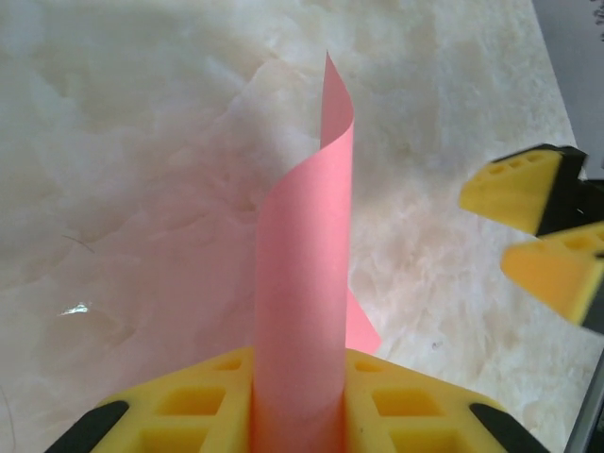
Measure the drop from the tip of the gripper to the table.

Approximately 98 mm

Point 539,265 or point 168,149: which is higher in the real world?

Point 539,265

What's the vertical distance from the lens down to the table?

Approximately 178 mm

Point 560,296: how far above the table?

Approximately 118 mm

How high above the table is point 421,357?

Approximately 0 mm

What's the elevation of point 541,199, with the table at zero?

Approximately 84 mm

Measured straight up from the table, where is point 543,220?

Approximately 80 mm

